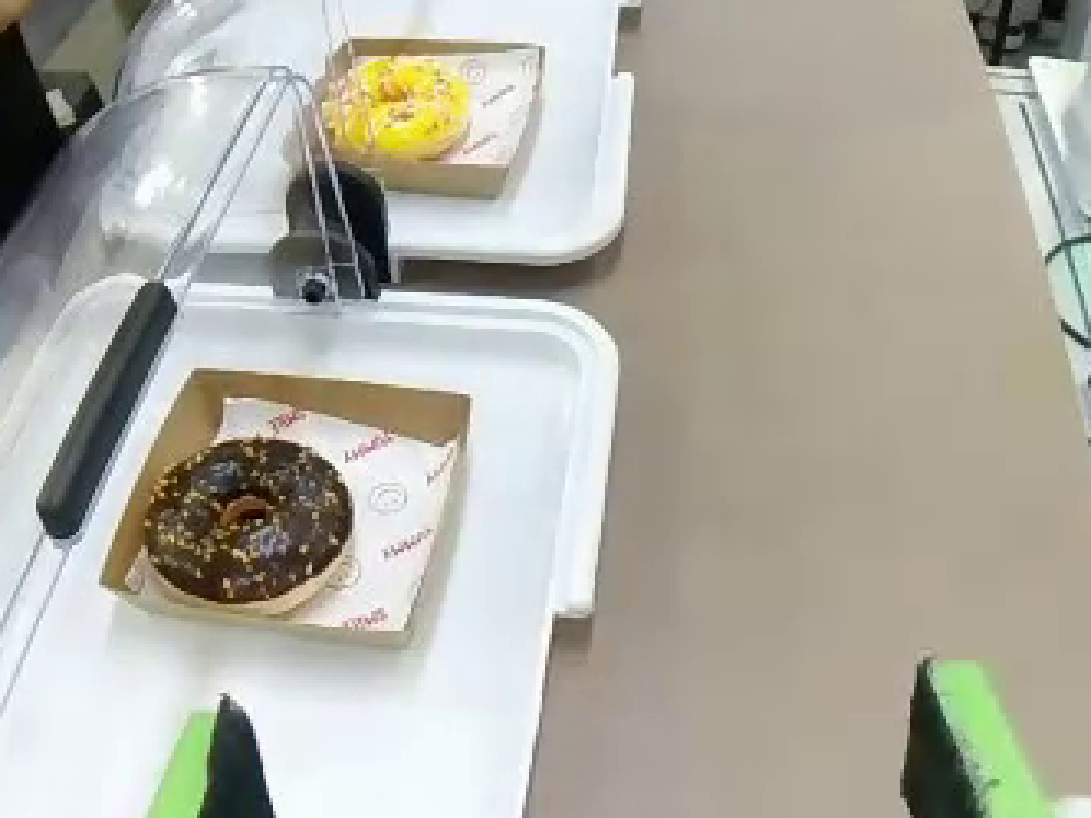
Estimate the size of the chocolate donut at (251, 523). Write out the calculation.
Real size ≈ 9.0 cm
Edges: (151, 508), (349, 539)
Size in pixels = sqrt((349 - 151)^2 + (539 - 508)^2) = 200 px
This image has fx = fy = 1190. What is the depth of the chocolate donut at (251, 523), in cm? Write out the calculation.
Distance = focal length * real size / size in pixels = 1190 * 9.0 / 200 = 53.5 cm
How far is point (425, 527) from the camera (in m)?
0.534
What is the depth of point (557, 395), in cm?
57.9
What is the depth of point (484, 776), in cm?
44.5
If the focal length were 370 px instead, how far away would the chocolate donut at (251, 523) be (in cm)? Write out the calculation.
Distance = focal length * real size / size in pixels = 370 * 9.0 / 200 = 16.6 cm
